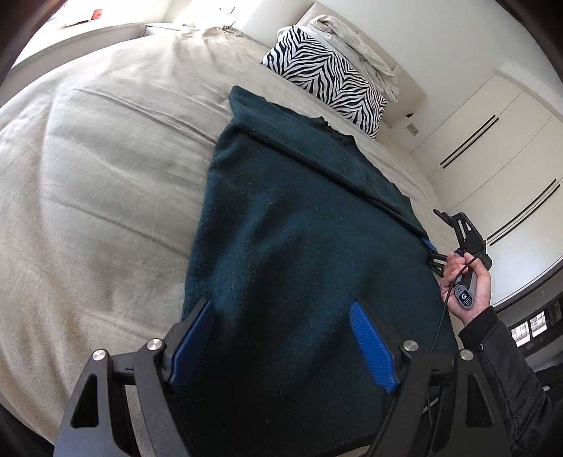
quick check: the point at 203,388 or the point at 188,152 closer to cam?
point at 203,388
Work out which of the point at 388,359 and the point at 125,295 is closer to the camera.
point at 388,359
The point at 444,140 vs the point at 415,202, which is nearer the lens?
point at 415,202
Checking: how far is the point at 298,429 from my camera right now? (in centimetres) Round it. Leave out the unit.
10
